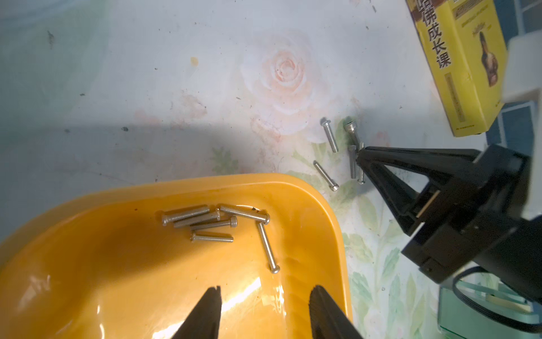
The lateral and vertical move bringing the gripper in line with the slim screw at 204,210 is 2 inches left and 0 inches up.
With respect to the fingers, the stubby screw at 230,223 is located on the left.
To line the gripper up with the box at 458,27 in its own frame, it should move 10 inches right and 6 inches up.
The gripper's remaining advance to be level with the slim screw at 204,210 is 2 inches.
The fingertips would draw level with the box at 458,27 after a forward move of 10 inches.
